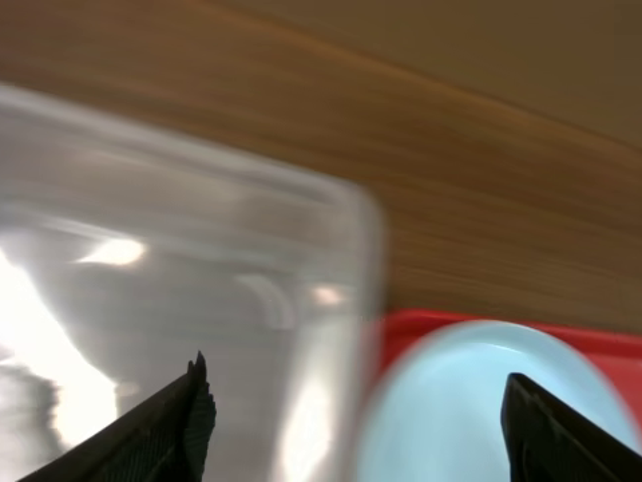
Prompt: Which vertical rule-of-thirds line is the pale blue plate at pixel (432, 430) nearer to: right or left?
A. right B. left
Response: A. right

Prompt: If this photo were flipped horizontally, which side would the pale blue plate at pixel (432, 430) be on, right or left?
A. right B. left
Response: B. left

